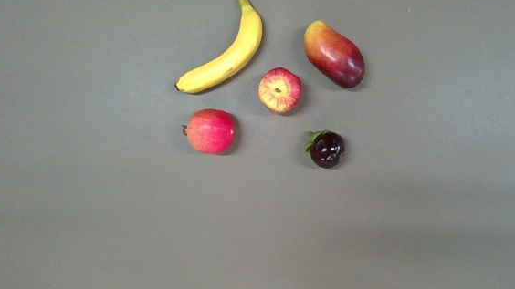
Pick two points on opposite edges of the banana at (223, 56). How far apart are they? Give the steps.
Real size ≈ 16.6 cm
Endpoints: (197, 92), (257, 12)
Size in pixels = sqrt((257 - 197)^2 + (92 - 12)^2) = 100 px
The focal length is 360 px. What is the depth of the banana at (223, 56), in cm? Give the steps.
Depth = focal length * real size / size in pixels = 360 * 16.6 / 100 = 59.8 cm
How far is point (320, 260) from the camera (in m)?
0.66
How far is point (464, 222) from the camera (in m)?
0.63
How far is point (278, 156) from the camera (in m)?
0.64
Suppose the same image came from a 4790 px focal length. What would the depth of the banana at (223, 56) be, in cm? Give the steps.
Depth = focal length * real size / size in pixels = 4790 * 16.6 / 100 = 795.1 cm
